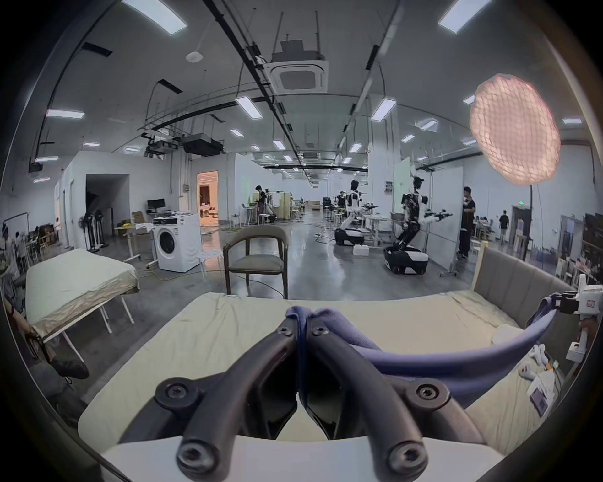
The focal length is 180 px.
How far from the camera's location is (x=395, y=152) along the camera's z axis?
5135mm

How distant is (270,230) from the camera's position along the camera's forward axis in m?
1.921

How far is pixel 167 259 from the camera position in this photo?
2.228 metres

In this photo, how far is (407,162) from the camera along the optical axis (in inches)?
127.08

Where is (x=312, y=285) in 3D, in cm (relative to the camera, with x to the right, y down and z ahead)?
(14.1, 57.2, 225.9)

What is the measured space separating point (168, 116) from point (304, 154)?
6.329 m

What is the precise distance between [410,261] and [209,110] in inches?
227.63

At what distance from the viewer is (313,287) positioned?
2200 mm

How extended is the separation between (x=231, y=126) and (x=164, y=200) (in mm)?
4254

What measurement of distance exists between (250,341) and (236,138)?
836.1 cm

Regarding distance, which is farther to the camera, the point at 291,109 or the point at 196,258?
the point at 291,109

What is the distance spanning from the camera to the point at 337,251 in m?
3.715

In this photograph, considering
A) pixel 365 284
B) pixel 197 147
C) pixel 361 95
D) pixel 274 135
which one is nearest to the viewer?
pixel 365 284

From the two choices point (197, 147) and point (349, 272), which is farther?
point (197, 147)

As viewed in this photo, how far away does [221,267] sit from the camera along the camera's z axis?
2.652 metres

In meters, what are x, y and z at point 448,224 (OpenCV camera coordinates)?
(2.530, -0.296, 2.390)

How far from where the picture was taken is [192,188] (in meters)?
6.684

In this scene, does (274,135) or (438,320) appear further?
(274,135)

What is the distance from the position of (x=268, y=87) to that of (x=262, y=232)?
3.885 meters

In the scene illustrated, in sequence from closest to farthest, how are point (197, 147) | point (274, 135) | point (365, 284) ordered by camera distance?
point (365, 284), point (197, 147), point (274, 135)

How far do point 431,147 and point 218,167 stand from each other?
9.850 m

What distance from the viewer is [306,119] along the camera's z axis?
6380 millimetres

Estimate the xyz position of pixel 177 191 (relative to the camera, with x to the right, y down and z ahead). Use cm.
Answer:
(-509.3, -204.6, 598.8)
